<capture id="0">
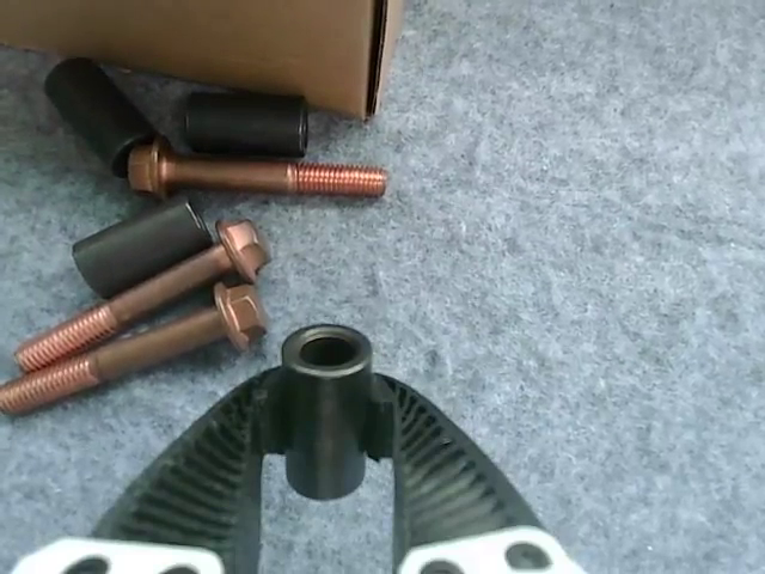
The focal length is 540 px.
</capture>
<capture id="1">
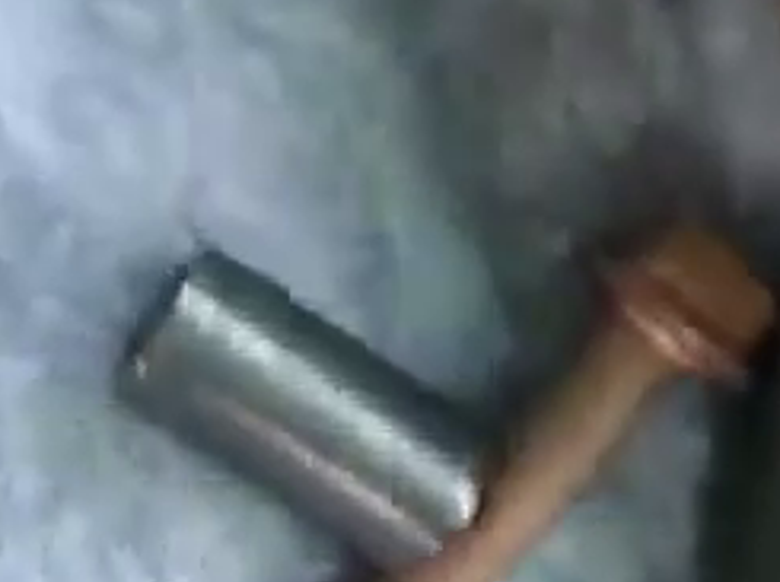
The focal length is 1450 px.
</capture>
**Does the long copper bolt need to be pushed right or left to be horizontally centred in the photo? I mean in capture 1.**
left

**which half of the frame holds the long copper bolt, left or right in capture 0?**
left

